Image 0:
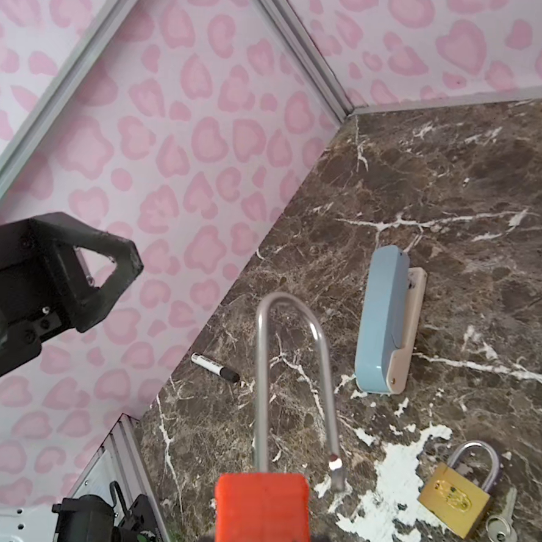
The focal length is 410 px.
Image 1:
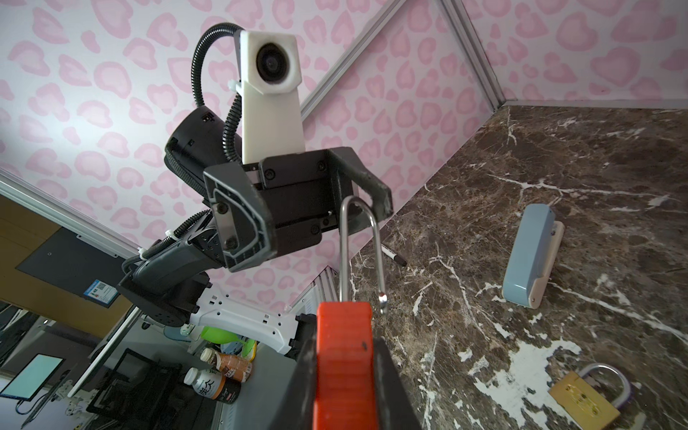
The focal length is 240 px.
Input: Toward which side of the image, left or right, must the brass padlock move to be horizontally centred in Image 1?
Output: left
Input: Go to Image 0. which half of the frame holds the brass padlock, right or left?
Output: right
